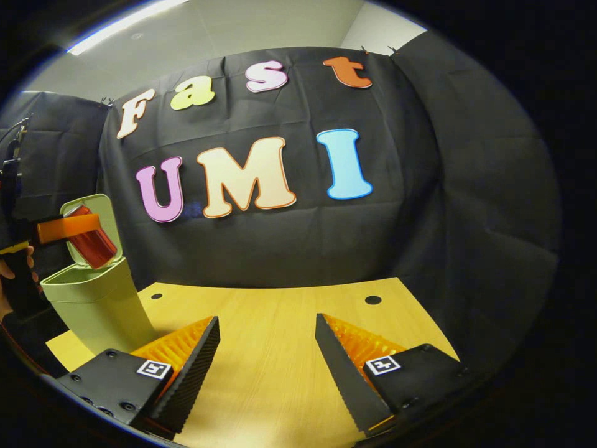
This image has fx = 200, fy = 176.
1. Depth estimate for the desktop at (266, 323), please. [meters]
0.512
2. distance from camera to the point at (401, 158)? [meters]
0.690
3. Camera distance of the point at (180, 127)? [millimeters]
707
